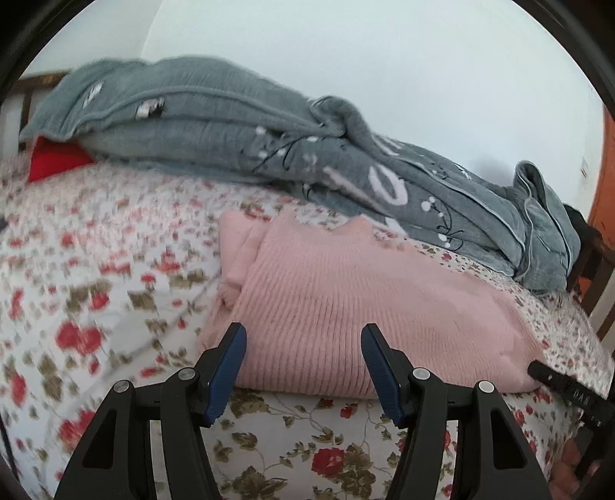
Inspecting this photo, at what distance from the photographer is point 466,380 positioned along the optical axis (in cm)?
11.9

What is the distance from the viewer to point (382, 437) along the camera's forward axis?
10.2 cm

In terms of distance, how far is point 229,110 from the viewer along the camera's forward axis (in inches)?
13.99

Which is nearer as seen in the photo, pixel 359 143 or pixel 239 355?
pixel 239 355

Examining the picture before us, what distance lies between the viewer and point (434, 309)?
0.595 ft

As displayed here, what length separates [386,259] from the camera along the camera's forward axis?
10.09 inches

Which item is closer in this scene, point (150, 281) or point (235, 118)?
point (150, 281)

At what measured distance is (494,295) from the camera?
0.249 m

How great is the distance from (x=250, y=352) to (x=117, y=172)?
540 millimetres

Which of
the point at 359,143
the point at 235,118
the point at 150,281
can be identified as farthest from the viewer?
the point at 359,143

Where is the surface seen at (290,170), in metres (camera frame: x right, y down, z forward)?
(-0.025, -0.180, 0.416)

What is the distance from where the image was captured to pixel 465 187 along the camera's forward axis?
426 mm

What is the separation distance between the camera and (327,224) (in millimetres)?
381

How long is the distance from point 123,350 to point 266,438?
94mm

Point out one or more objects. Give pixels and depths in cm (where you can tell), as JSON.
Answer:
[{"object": "floral bedsheet", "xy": [96, 288]}, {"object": "pink ribbed knit sweater", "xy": [346, 307], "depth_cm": 15.5}, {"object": "grey quilt", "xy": [230, 130], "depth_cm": 37.4}]

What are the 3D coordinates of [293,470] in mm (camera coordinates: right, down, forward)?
(-5, 94, 79)

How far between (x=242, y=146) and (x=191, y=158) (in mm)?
115

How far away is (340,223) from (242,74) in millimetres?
401
